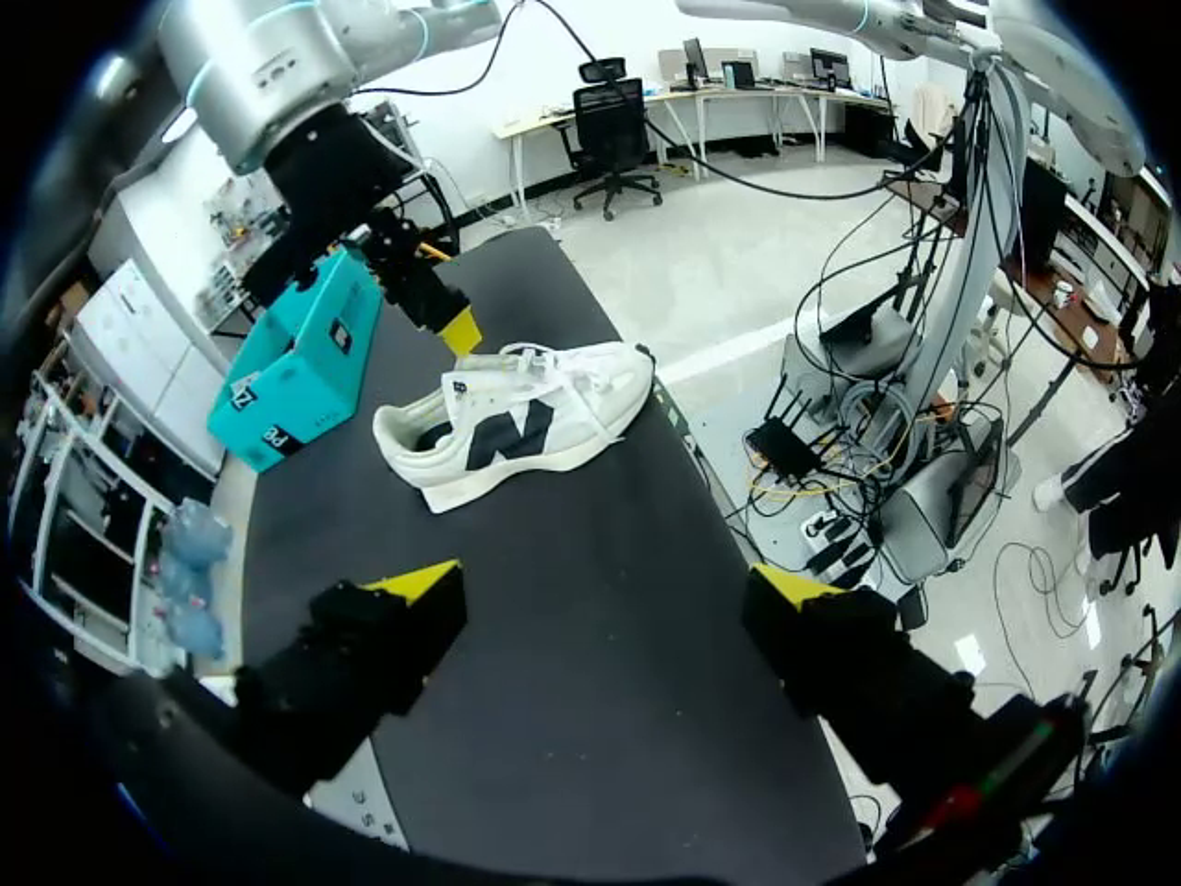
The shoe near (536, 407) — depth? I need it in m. 0.36 m
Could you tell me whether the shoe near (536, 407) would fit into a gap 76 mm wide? no
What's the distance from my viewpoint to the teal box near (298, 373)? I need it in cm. 43 cm
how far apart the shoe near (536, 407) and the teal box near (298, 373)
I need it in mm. 386 mm
